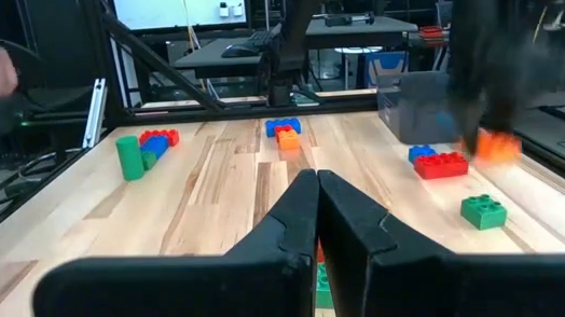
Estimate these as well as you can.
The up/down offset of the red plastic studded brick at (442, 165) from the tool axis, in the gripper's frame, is 16.4 centimeters down.
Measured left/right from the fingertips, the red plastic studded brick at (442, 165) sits 20.0 centimeters right.
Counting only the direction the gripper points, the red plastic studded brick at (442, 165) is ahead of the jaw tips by 33.2 centimeters.
